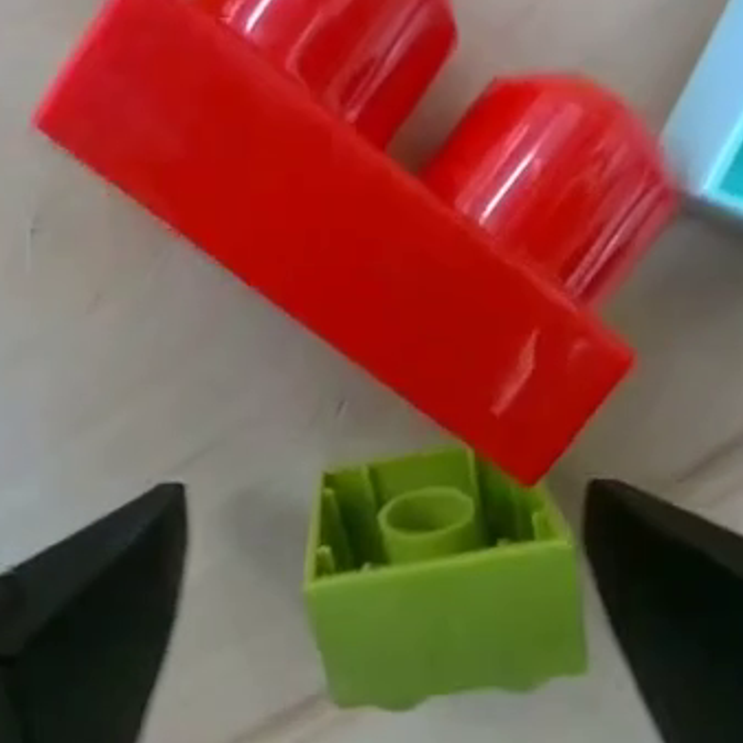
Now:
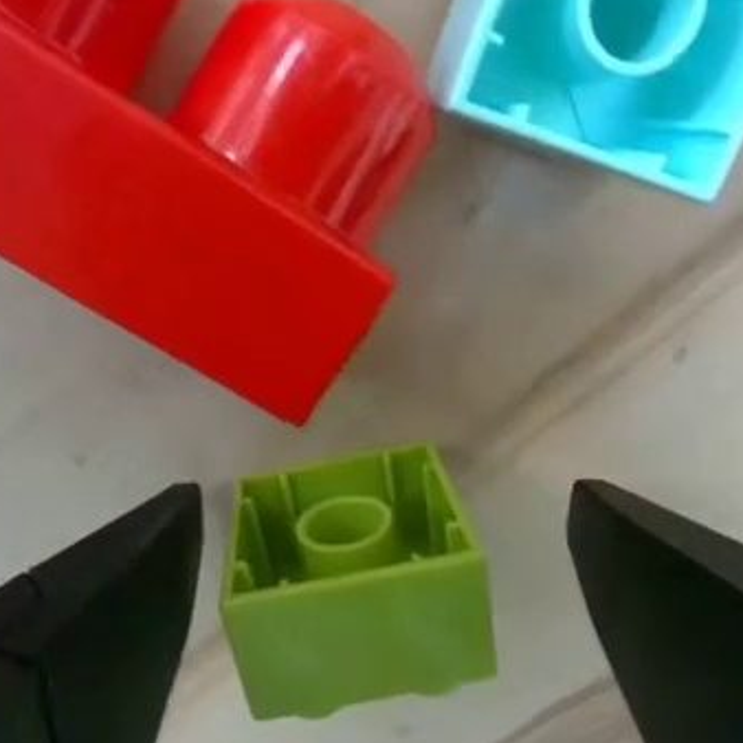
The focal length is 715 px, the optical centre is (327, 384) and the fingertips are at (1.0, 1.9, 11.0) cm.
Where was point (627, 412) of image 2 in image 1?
out of view
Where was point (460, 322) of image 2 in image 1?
[646, 389]
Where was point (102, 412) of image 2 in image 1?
[284, 443]
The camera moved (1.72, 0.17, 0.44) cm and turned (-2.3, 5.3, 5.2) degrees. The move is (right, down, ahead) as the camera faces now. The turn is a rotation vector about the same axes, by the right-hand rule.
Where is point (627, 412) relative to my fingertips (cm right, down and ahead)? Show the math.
In image 1: out of view, so can't triangulate
Depth by eye ≈ 11.2 cm
Right of the camera = (x - centre x) * depth / focal length = (627 - 327) * 11.2 / 715 = 4.7 cm
Down from the camera = (y - centre y) * depth / focal length = (412 - 384) * 11.2 / 715 = 0.4 cm
From the fingertips = (right, down, depth) - fingertips = (4.7, 0.4, 11.2) - (1.0, 1.9, 11.0) = (3.7, -1.5, 0.2) cm
Between the fingers? maybe
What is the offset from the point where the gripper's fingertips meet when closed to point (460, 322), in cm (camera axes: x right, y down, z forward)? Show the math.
In image 1: (646, 389)
Lens distortion: small
With the camera's turn undone = (646, 389) rotated by (2.3, -5.3, -5.2) degrees = (568, 336)
Parallax in x = 568 - 460 = 108 px
Pixels from centre = 568 - 327 = 241 px
Depth = (focal length * move right - pixels from centre * move ahead) / parallax = (715 * 1.72 - 241 * 0.44) / 108 = (1229.8 - 106.04) / 108 = 1123.76 / 108 = 10.4 cm
Right of the camera = (x - centre x) * depth / focal length = (460 - 327) * 10.4 / 715 = 1.9 cm
Down from the camera = (y - centre y) * depth / focal length = (322 - 384) * 10.4 / 715 = -0.9 cm
From the fingertips = (right, down, depth) - fingertips = (1.9, -0.9, 10.4) - (1.0, 1.9, 11.0) = (0.9, -2.8, -0.6) cm
Between the fingers? no
